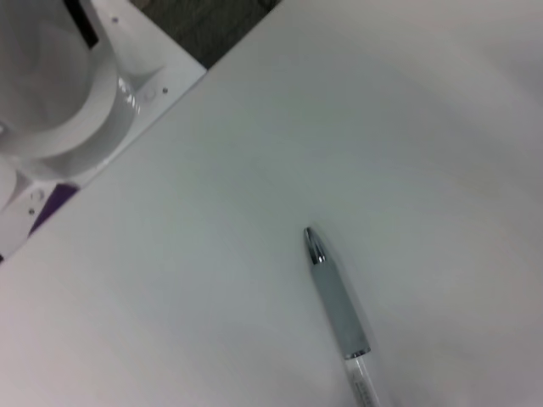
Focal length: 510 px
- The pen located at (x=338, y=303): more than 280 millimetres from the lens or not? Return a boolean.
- False
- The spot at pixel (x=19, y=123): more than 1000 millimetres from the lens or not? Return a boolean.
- False
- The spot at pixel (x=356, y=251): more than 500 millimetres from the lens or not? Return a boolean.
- False
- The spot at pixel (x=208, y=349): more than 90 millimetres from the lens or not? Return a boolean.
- True
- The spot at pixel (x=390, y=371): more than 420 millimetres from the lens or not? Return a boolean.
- False
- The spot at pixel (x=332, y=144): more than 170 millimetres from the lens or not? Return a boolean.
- True
